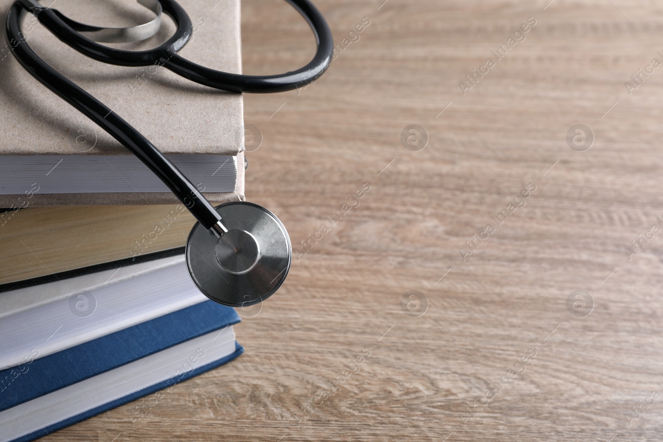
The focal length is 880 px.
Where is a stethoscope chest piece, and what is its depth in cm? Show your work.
Pixel: (239, 255)
Endpoints: (195, 284), (283, 226)
Size in pixels = √((283 - 195)² + (284 - 226)²) = 105 px
Physical size ≈ 4.5 cm
Depth = focal length × physical size / size in pixels = 880 × 4.5 / 105 = 37.7 cm
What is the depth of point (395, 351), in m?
0.50
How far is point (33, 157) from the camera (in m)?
0.41
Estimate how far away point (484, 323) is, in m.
0.52
